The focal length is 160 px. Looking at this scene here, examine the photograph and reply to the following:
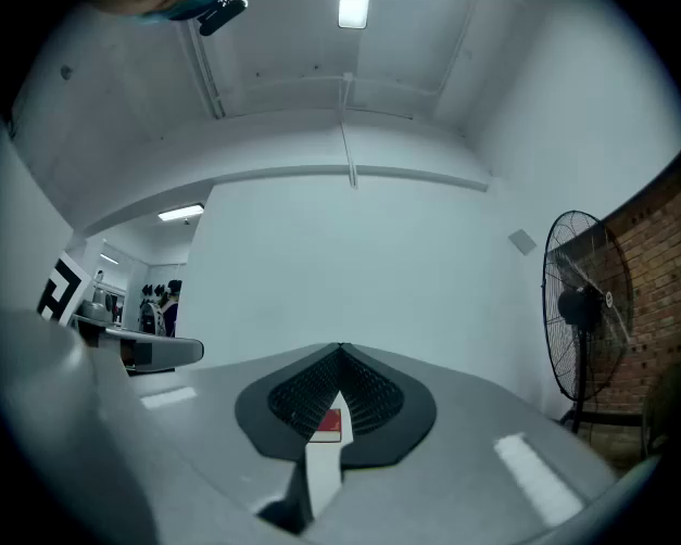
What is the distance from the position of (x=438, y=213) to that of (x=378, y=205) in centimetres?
40.9

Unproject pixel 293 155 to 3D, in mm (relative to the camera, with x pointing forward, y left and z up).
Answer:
(996, 339, 832)

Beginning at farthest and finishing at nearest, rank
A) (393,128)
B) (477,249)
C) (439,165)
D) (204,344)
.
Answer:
(393,128) → (439,165) → (477,249) → (204,344)

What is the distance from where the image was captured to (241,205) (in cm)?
89.1

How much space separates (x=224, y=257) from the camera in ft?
2.547

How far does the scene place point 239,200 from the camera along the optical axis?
906mm

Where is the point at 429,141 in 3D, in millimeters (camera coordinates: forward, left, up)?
(1158, -834, 1221)

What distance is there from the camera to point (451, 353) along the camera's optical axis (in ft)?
2.163

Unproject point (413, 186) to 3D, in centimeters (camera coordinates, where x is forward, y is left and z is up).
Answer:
(100.1, -50.8, 60.1)

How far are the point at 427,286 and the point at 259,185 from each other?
119.5 cm

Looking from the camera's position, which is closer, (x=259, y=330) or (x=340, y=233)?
(x=259, y=330)

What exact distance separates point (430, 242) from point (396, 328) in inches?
20.42

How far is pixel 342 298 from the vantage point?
2.411 ft

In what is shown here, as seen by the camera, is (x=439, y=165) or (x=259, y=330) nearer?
(x=259, y=330)

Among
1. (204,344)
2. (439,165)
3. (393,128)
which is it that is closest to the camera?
(204,344)

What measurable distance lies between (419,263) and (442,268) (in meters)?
0.140

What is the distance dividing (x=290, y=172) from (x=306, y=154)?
0.646 feet

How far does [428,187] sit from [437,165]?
0.852ft

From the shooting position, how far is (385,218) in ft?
2.919

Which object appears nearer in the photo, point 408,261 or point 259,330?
point 259,330

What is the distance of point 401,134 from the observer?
1159 millimetres

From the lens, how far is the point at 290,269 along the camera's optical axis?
0.769m

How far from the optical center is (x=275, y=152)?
1016mm
